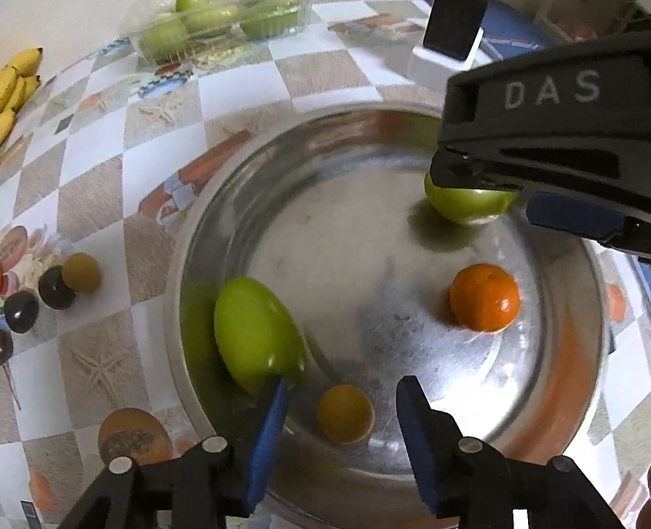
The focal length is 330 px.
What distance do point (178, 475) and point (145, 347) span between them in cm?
11.4

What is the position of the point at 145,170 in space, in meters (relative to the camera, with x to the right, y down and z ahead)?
(-0.125, -0.069, 0.197)

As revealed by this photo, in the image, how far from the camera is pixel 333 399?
136 millimetres

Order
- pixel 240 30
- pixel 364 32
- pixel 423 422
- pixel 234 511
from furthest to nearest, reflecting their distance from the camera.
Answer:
pixel 364 32 → pixel 240 30 → pixel 423 422 → pixel 234 511

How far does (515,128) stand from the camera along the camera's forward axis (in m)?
0.047

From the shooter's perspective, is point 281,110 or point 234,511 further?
point 281,110

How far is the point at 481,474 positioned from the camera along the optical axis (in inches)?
2.31

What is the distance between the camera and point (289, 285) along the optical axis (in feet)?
0.558

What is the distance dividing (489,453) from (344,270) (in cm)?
12.2

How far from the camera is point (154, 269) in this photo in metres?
0.173

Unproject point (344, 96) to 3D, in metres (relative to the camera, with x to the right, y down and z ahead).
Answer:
(0.013, -0.130, 0.226)

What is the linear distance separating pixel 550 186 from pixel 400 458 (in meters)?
0.141

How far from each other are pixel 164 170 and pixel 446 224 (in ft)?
0.614

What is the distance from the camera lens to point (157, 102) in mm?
222

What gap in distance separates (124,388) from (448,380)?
179 millimetres

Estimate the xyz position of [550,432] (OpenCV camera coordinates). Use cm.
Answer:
(11.9, 8.6, 12.4)

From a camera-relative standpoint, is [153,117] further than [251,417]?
Yes

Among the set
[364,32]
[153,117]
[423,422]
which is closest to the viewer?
[423,422]

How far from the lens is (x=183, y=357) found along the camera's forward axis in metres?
0.125

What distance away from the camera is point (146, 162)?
19.9cm

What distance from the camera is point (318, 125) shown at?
174 millimetres

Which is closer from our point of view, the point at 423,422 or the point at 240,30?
the point at 423,422

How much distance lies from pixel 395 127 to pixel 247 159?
0.299 feet
